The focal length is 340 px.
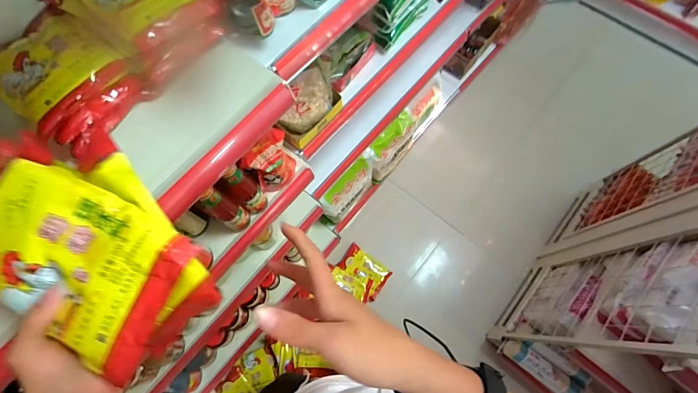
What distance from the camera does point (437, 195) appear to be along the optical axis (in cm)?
244.9

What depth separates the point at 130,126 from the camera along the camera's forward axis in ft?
1.59

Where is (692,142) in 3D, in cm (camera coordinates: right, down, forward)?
(108.6, -17.1, 109.4)

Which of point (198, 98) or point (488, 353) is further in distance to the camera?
point (488, 353)

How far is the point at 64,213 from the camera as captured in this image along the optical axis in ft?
0.91

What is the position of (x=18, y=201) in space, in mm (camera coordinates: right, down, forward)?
(-274, 4, 273)

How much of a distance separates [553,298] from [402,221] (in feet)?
2.36

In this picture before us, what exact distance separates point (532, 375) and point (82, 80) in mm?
1481

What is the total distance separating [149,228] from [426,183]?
91.24 inches

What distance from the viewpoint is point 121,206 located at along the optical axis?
0.940 ft

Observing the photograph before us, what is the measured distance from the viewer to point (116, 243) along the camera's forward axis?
27.6cm

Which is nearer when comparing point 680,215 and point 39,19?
point 39,19

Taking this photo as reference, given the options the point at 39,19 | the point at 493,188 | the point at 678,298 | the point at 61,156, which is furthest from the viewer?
the point at 493,188

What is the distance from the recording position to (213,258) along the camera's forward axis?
0.71 meters

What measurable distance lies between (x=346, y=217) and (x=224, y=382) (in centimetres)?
81.4

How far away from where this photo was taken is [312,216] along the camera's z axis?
1.09 meters

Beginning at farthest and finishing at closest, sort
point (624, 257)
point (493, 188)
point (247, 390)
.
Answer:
point (493, 188) > point (247, 390) > point (624, 257)

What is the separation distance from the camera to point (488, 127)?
204.4cm

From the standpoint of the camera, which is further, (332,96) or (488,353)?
(488,353)

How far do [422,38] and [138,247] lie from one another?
972 mm

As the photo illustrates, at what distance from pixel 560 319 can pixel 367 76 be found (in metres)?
0.93

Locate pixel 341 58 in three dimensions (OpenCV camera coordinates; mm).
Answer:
(-18, -344, 838)

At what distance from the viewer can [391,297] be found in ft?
5.42
